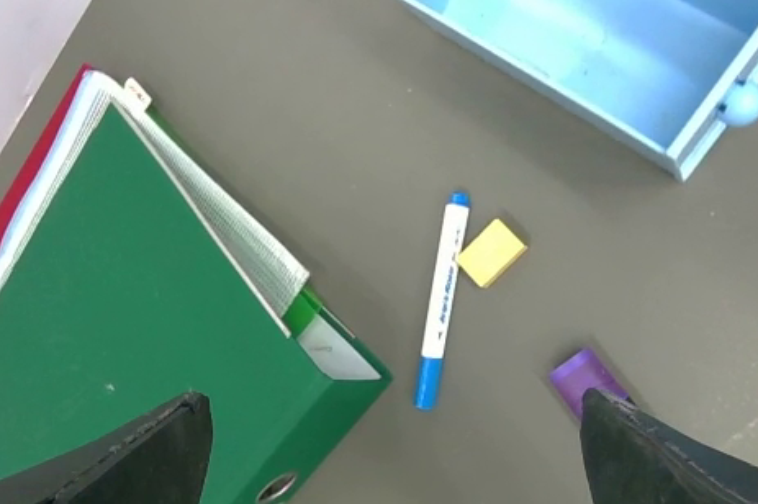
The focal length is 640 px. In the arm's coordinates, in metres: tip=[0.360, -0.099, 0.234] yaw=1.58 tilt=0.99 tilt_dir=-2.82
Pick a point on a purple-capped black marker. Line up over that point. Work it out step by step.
Purple-capped black marker: at (582, 372)
Where the gripper would land: (563, 377)
Offset right in the image ≈ 0.008 m
Offset up in the image ≈ 0.003 m
Image right, in the arm's axes = (cos(yaw), sin(yaw)) = (cos(1.58), sin(1.58)) = (-0.009, 1.000)
Image up, in the arm's axes = (-sin(yaw), cos(yaw)) = (-1.000, -0.009)
Move = offset right × image right + offset up × image up = 0.008 × (-0.009, 1.000) + 0.003 × (-1.000, -0.009) = (-0.003, 0.008) m
Goal = tip + move = (0.360, -0.099) + (-0.003, 0.008) = (0.357, -0.091) m
Length of the move = √((-0.003)² + 0.008²) = 0.009 m
Lined up before the move (within 0.02 m)? 0.009 < 0.02, so yes
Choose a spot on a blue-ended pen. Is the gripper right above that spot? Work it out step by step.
Blue-ended pen: at (454, 225)
Where the gripper would land: (563, 377)
Offset right in the image ≈ -0.059 m
Offset up in the image ≈ 0.085 m
Image right, in the arm's axes = (cos(yaw), sin(yaw)) = (cos(1.58), sin(1.58)) = (-0.009, 1.000)
Image up, in the arm's axes = (-sin(yaw), cos(yaw)) = (-1.000, -0.009)
Move = offset right × image right + offset up × image up = -0.059 × (-0.009, 1.000) + 0.085 × (-1.000, -0.009) = (-0.084, -0.060) m
Goal = tip + move = (0.360, -0.099) + (-0.084, -0.060) = (0.276, -0.159) m
Length of the move = √((-0.084)² + (-0.060)²) = 0.103 m
Lined up (within 0.02 m)? 0.103 ≥ 0.02, so no
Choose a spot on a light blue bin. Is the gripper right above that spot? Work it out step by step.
Light blue bin: at (647, 30)
Where the gripper would land: (563, 377)
Offset right in the image ≈ 0.045 m
Offset up in the image ≈ 0.174 m
Image right, in the arm's axes = (cos(yaw), sin(yaw)) = (cos(1.58), sin(1.58)) = (-0.009, 1.000)
Image up, in the arm's axes = (-sin(yaw), cos(yaw)) = (-1.000, -0.009)
Move = offset right × image right + offset up × image up = 0.045 × (-0.009, 1.000) + 0.174 × (-1.000, -0.009) = (-0.174, 0.043) m
Goal = tip + move = (0.360, -0.099) + (-0.174, 0.043) = (0.186, -0.056) m
Length of the move = √((-0.174)² + 0.043²) = 0.179 m
Lined up (within 0.02 m)? 0.179 ≥ 0.02, so no
